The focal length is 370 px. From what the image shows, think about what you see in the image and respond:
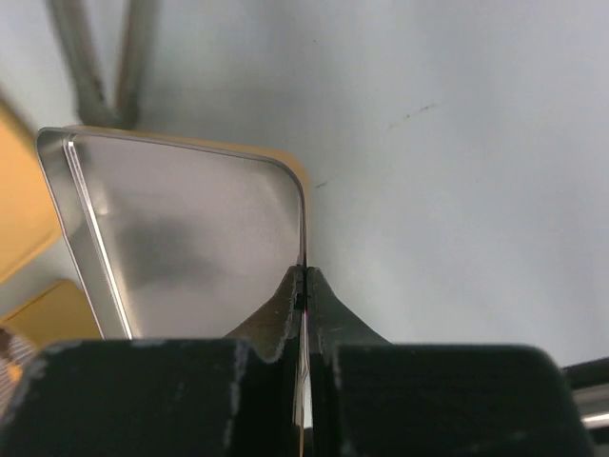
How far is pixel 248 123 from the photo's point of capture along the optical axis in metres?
0.193

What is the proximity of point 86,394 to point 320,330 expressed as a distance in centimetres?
5.8

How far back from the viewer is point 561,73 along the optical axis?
161 millimetres

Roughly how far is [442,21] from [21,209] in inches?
10.55

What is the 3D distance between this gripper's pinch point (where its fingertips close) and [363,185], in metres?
0.069

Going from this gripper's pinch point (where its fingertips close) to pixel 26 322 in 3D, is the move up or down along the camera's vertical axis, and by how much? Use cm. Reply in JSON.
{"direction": "down", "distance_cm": 3.8}

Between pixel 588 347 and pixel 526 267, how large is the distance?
0.069m

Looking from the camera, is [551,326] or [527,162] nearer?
[527,162]

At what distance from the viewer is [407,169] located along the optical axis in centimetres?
19.0

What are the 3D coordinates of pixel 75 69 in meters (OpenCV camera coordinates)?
(-0.125, -0.087, 0.196)

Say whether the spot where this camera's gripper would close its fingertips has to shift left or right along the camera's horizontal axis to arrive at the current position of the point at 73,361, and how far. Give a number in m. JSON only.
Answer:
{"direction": "left", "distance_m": 0.020}

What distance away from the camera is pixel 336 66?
0.175 metres

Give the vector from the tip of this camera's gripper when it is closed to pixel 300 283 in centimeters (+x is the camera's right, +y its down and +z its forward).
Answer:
(-0.2, 0.0, -2.6)

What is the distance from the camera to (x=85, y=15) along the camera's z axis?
18.4cm

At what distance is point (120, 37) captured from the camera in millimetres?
186

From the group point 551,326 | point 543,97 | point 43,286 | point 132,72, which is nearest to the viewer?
point 543,97

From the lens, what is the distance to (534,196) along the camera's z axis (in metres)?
0.185

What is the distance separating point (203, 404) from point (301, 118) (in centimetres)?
17.2

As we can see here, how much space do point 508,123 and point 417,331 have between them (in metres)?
0.129

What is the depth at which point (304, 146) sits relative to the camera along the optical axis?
193mm

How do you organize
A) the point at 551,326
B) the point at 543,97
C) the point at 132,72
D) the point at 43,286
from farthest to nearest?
the point at 43,286
the point at 551,326
the point at 132,72
the point at 543,97

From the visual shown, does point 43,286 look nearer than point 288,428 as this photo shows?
No

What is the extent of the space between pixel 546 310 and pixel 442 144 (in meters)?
0.117

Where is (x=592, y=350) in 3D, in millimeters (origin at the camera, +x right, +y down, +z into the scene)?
(167, 70, 216)

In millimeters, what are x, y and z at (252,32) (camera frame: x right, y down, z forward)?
(-27, -94, 175)

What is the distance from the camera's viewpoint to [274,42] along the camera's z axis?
0.175m

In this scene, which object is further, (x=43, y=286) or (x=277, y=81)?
(x=43, y=286)
